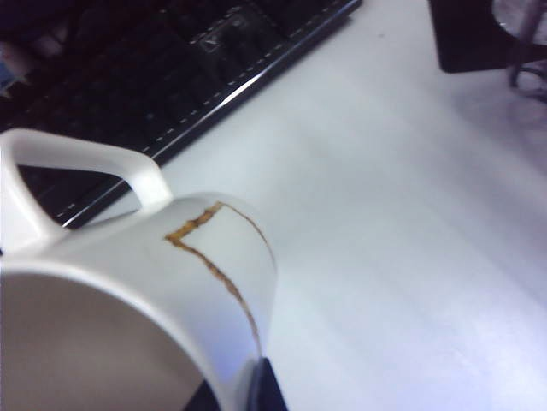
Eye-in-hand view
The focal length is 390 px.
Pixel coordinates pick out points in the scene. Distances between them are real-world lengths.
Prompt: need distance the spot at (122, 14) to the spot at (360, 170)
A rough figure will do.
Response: Best guess: 25 centimetres.

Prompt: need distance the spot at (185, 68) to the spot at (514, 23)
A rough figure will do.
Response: Best guess: 26 centimetres.

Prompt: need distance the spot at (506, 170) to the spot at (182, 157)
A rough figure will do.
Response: Best guess: 25 centimetres.

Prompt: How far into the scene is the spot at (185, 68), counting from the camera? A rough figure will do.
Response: It's roughly 31 centimetres from the lens.

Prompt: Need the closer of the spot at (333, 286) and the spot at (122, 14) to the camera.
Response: Pretty sure it's the spot at (333, 286).

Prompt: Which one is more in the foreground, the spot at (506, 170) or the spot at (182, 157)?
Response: Going with the spot at (506, 170).

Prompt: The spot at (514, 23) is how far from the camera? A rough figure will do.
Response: Somewhere near 30 centimetres.

